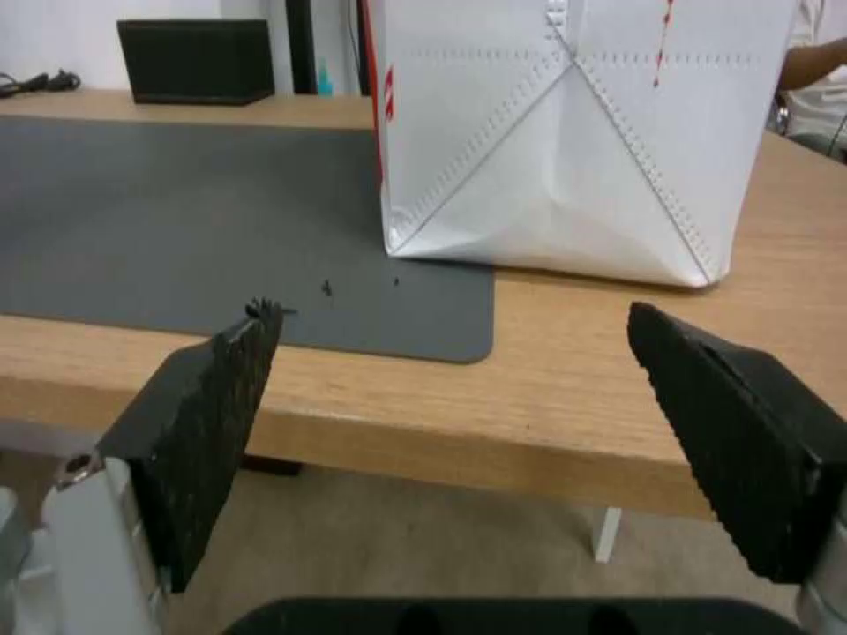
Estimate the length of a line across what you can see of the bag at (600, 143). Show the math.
Real size: about 21.4 cm
Edge pixels: (379, 143), (759, 143)
Apparent size = 759 - 379 = 380 px
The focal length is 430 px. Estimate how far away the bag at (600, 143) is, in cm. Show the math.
Depth = focal length * real size / apparent size = 430 * 21.4 / 380 = 24.2 cm
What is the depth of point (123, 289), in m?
0.267
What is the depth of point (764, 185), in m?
0.408
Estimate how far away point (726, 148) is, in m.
0.231
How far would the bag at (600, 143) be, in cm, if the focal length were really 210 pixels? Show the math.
Depth = focal length * real size / apparent size = 210 * 21.4 / 380 = 11.8 cm
